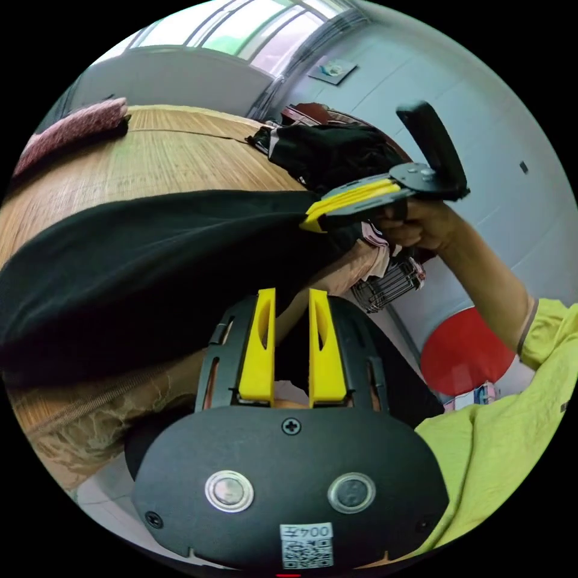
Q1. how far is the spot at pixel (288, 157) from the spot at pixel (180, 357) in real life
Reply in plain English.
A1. A string stretched from the spot at pixel (180, 357) to the spot at pixel (288, 157) would measure 915 mm.

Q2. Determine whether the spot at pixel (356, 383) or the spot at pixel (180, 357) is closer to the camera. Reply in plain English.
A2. Of the spot at pixel (356, 383) and the spot at pixel (180, 357), nearest the camera position is the spot at pixel (356, 383).

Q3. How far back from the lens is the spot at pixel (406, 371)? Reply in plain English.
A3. The z-distance from the camera to the spot at pixel (406, 371) is 277 mm.

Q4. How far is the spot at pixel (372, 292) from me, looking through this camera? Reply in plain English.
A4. In camera coordinates, the spot at pixel (372, 292) has a depth of 1665 mm.

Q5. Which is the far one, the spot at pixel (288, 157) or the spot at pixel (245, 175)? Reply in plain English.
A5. Out of the spot at pixel (288, 157) and the spot at pixel (245, 175), the one further from the camera is the spot at pixel (288, 157).

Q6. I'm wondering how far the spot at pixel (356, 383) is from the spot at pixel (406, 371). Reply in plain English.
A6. A straight line from the spot at pixel (406, 371) to the spot at pixel (356, 383) would be 318 mm long.

